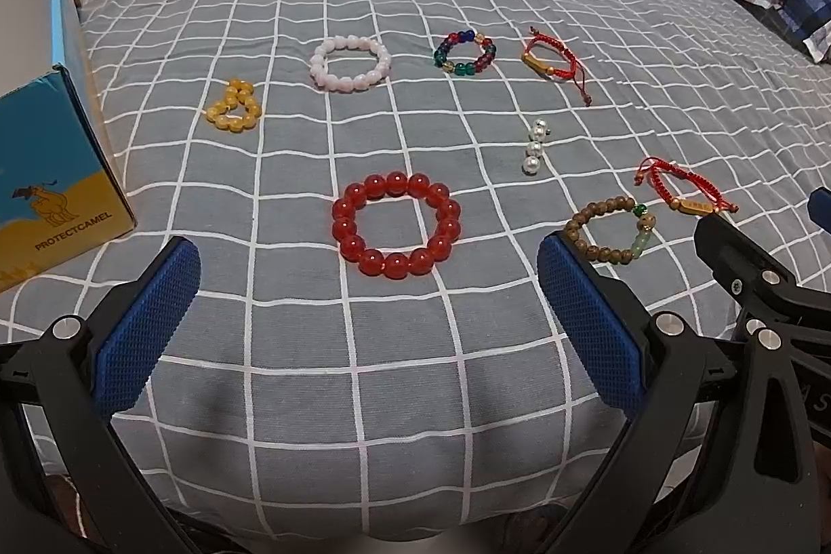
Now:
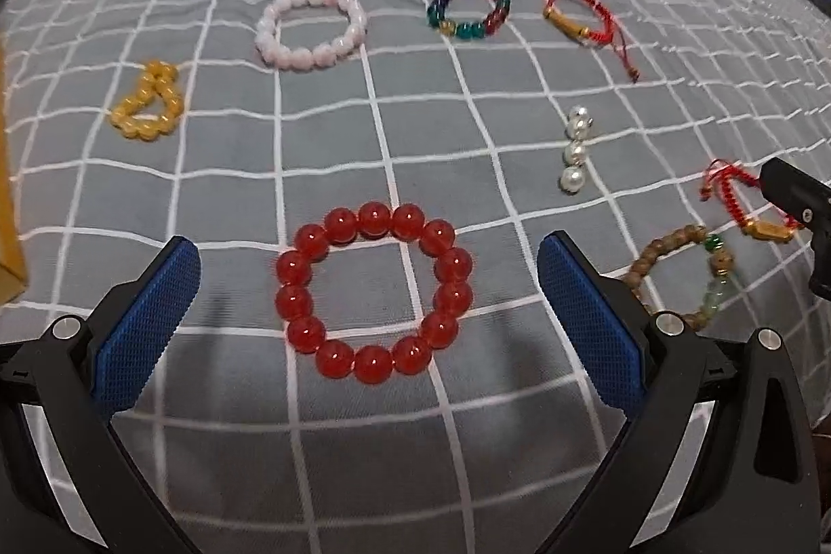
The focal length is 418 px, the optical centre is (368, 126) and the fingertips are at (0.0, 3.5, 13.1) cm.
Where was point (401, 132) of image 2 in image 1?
[414, 133]
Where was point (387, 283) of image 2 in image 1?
[404, 223]
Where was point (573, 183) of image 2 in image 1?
[532, 167]
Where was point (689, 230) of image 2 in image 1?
[620, 199]
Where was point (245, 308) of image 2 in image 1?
[310, 233]
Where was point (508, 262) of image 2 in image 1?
[485, 213]
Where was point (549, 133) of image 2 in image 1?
[517, 137]
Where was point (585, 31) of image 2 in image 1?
[551, 70]
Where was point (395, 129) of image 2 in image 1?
[410, 131]
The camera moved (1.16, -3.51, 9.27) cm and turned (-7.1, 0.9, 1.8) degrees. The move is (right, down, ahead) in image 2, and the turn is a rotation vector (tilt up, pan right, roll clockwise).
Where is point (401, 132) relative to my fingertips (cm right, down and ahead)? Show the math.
Same point in image 1: (414, 133)
Lens distortion: small
Corrected for the turn = (414, 133) rotated by (7.1, -0.9, -1.8) degrees = (407, 80)
Shift in y = 80 - 132 = -52 px
Pixels from centre = 80 - 126 = -46 px
Depth = (focal length * move down - pixels from centre * move ahead) / shift = (418 * (-3.51) - (-46) * 9.27) / (-52) = (-1467.18 - (-426.42)) / (-52) = -1040.76 / (-52) = 20.0 cm
Right of the camera = (x - centre x) * depth / focal length = (401 - 368) * 20.0 / 418 = 1.6 cm
Down from the camera = (y - centre y) * depth / focal length = (132 - 126) * 20.0 / 418 = 0.3 cm
Offset = (right, down, depth) - fingertips = (1.6, 0.3, 20.0) - (0.0, 3.5, 13.1) = (1.6, -3.2, 6.9) cm
Between the fingers? no
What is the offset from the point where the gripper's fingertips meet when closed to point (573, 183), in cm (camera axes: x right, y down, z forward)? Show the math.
Same point in image 1: (532, 167)
Lens distortion: noticeable, but triangulation still works here
Corrected for the turn = (532, 167) rotated by (7.1, -0.9, -1.8) degrees = (524, 110)
Shift in y = 110 - 183 = -73 px
Pixels from centre = 110 - 126 = -16 px
Depth = (focal length * move down - pixels from centre * move ahead) / shift = (418 * (-3.51) - (-16) * 9.27) / (-73) = (-1467.18 - (-148.32)) / (-73) = -1318.86 / (-73) = 18.1 cm
Right of the camera ~ 9.8 cm
Down from the camera ~ 2.7 cm
Offset = (right, down, depth) - fingertips = (9.8, 2.7, 18.1) - (0.0, 3.5, 13.1) = (9.8, -0.8, 5.0) cm
Between the fingers? no
